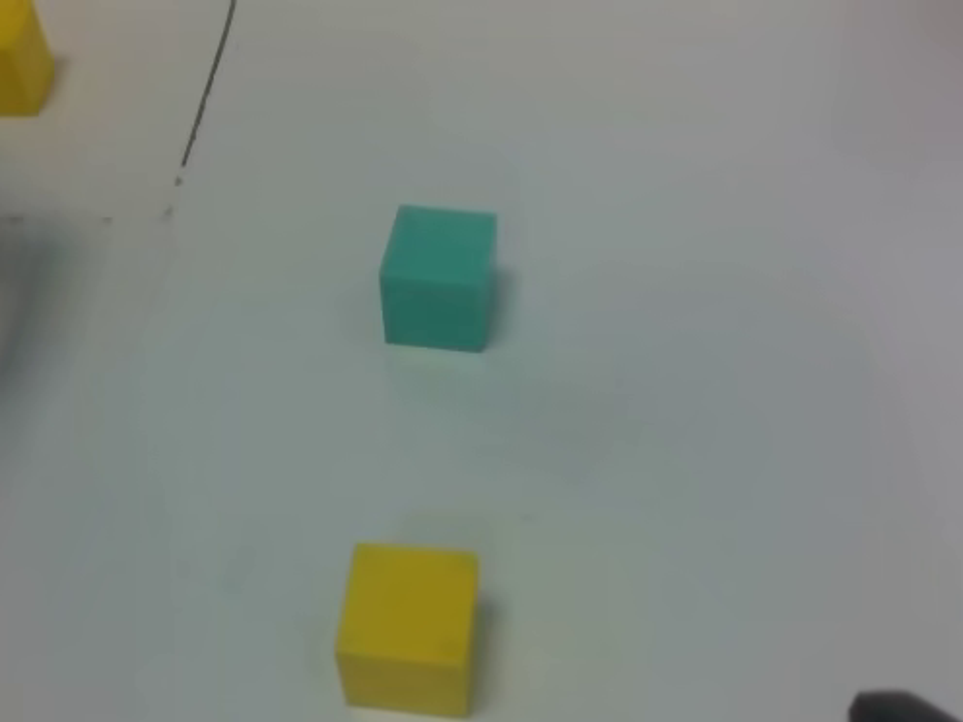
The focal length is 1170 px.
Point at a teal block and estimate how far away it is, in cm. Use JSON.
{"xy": [437, 278], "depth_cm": 40.5}
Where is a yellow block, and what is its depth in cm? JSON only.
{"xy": [408, 625], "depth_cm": 32.0}
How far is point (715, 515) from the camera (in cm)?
37.8
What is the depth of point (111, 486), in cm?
40.4
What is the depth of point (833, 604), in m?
0.355
